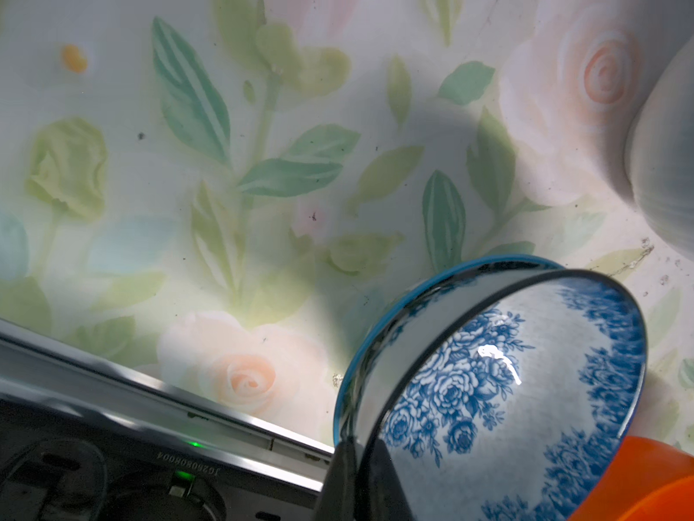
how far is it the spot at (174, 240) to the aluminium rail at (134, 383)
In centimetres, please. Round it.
Estimated: 8cm.
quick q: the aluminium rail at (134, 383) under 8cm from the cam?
No
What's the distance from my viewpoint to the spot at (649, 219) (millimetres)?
The depth is 130mm.
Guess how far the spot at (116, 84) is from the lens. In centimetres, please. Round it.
I'd say 12cm.
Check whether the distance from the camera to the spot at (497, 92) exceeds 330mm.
No
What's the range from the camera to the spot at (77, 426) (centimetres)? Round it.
15cm from the camera.
